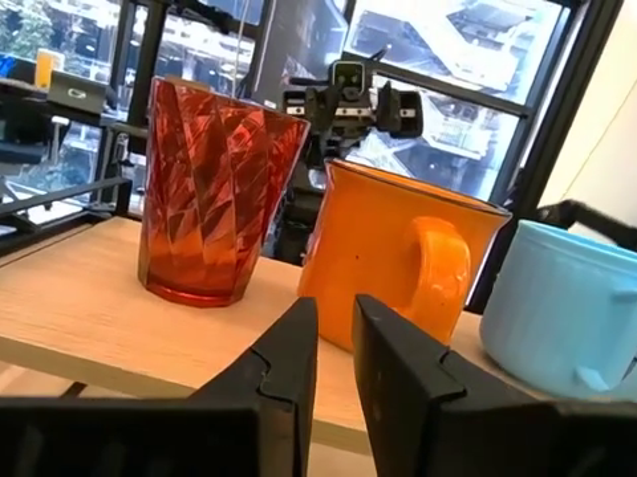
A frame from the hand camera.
does the spot at 554,321 exceed 50 centimetres in distance from the camera
No.
how far away is the spot at 406,423 from the camera in this shot
Around 7 centimetres.
In this picture, how far from the camera is the spot at 56,168?
Around 314 centimetres.
What depth does the camera see the spot at 458,20 at?
Around 321 centimetres.
